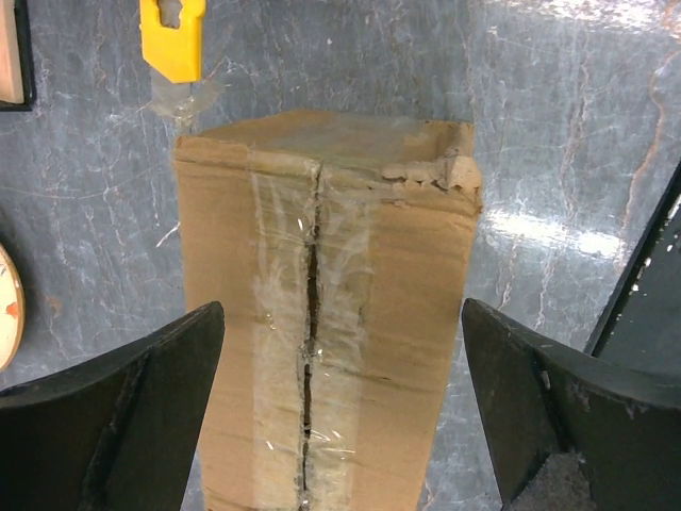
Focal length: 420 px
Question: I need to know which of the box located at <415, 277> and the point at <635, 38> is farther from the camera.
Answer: The more distant is the point at <635, 38>.

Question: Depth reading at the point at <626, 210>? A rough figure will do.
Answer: 0.26 meters, roughly.

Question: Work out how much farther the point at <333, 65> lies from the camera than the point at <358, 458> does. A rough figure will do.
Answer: My estimate is 0.08 meters.

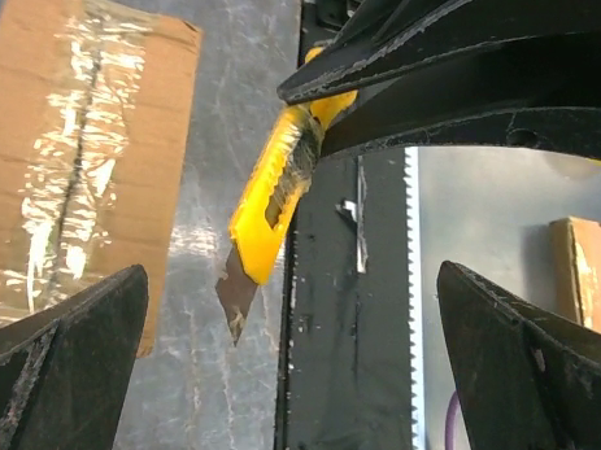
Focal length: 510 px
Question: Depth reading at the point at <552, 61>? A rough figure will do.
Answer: 0.16 meters, roughly.

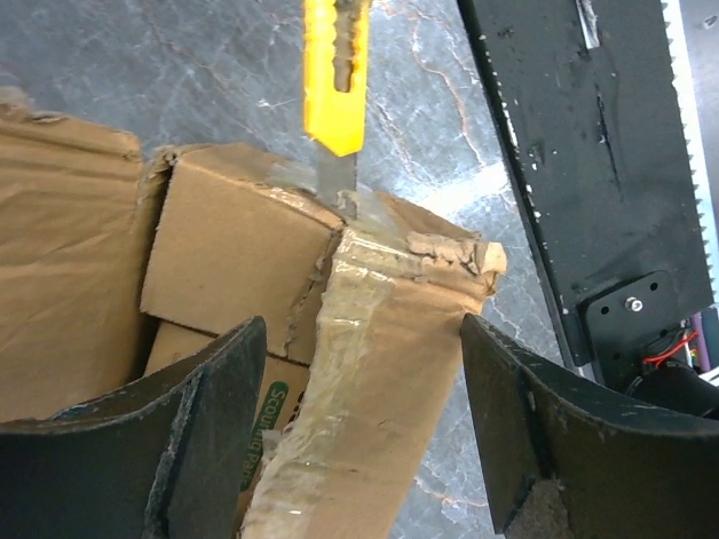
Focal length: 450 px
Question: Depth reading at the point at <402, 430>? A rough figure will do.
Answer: 0.16 meters, roughly.

